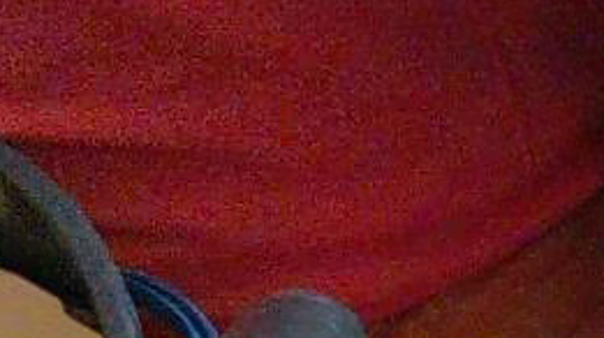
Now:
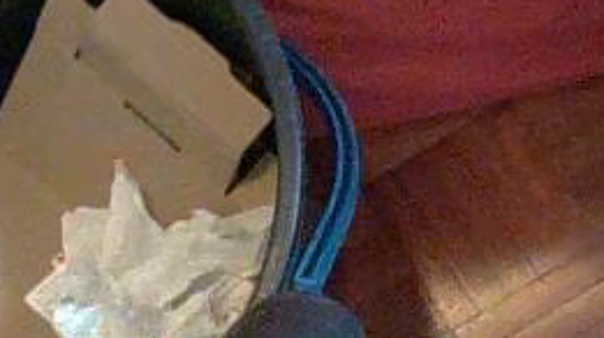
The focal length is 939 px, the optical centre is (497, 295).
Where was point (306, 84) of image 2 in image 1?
[158, 305]
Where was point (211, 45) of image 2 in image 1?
[37, 285]
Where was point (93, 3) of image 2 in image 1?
out of view
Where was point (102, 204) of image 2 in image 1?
out of view
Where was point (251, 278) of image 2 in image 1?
out of view
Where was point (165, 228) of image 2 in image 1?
out of view
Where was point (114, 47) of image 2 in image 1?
out of view
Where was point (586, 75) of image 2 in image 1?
[484, 263]
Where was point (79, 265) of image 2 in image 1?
out of view
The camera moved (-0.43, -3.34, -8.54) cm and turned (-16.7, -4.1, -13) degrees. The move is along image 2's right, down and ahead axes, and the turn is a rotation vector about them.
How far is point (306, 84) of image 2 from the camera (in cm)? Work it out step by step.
Match in image 1: (158, 305)
Lens distortion: small
Corrected for the turn = (158, 305) rotated by (16.7, 4.1, 13) degrees = (255, -43)
Parallax in y = -43 − 84 = -127 px
Pixels from centre = -43 − 295 = -338 px
Depth = (focal length × move down − pixels from centre × move ahead) ÷ parallax = (939 × (-3.34) − (-338) × (-8.54)) ÷ (-127) = (-3136.26 − 2886.52) ÷ (-127) = -6022.78 ÷ (-127) = 47.4 cm
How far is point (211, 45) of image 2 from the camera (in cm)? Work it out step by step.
Match in image 1: (37, 285)
Lens distortion: small
Corrected for the turn = (37, 285) rotated by (16.7, 4.1, 13) degrees = (138, -92)
Parallax in y = -92 − 45 = -137 px
Pixels from centre = -92 − 295 = -387 px
Depth = (focal length × move down − pixels from centre × move ahead) ÷ parallax = (939 × (-3.34) − (-387) × (-8.54)) ÷ (-137) = (-3136.26 − 3304.98) ÷ (-137) = -6441.24 ÷ (-137) = 47.0 cm
